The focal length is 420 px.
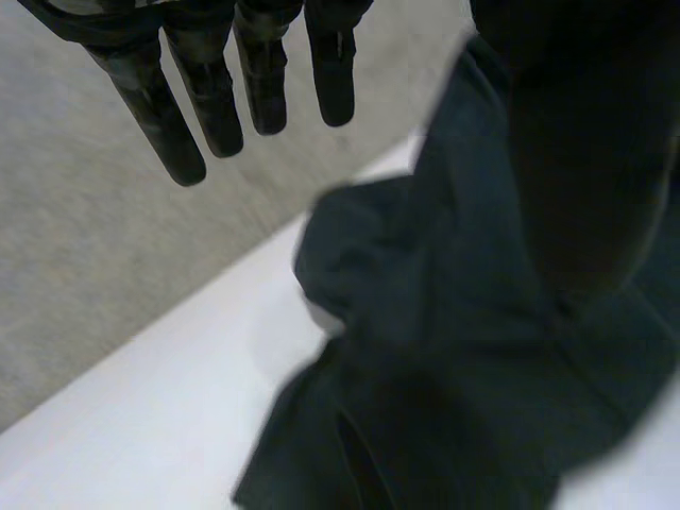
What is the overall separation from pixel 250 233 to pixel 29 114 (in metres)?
0.354

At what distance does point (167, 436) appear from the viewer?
40.7cm

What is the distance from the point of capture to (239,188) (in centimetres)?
72.1

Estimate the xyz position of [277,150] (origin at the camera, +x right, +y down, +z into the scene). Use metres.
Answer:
(-0.112, -0.192, 0.740)

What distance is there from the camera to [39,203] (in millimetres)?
589

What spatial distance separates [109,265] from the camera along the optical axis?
0.646 meters

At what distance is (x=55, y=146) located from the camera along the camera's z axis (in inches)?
23.07

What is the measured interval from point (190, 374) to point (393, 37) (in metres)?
0.710

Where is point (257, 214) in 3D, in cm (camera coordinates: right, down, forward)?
(-14.9, -7.9, 74.4)

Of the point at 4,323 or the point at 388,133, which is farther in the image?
the point at 388,133

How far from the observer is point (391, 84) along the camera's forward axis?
825 millimetres

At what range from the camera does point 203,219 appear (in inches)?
27.61

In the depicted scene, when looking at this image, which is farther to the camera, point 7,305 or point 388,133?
point 388,133

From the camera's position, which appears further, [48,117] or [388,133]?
[388,133]

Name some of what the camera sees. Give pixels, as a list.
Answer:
- shorts [446, 351]

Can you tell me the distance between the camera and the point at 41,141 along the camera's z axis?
0.578 meters

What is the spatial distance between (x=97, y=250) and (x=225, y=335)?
276 mm

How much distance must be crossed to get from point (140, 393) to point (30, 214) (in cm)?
31.3
